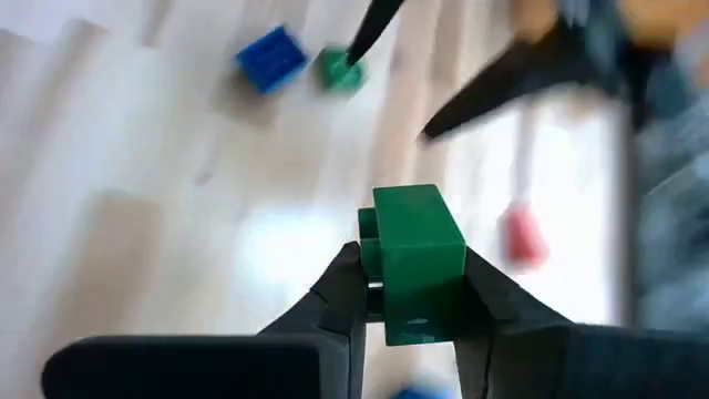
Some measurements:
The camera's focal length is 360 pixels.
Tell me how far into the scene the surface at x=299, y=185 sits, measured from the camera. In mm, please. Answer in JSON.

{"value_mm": 281}

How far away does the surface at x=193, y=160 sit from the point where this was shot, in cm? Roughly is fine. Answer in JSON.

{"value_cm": 25}

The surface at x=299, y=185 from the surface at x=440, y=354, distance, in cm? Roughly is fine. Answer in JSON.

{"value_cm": 19}

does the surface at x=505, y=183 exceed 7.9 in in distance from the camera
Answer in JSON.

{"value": true}

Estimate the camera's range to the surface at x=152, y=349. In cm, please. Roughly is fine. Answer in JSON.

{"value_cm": 4}

